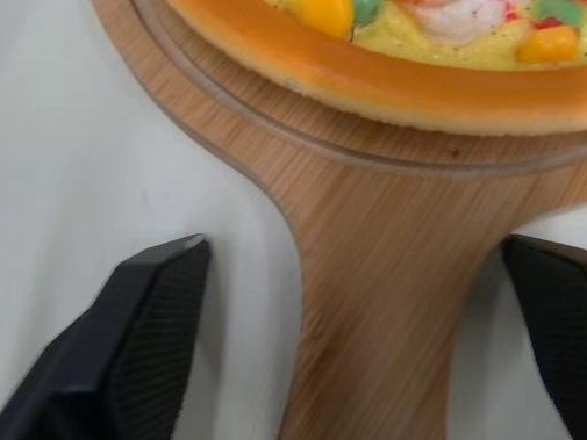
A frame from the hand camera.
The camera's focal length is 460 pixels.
[request] What's the z-distance of the wooden peel at (381, 273) from the camera in cm?
[reply] 9.3 centimeters
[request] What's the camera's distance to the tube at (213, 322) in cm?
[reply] no tube visible
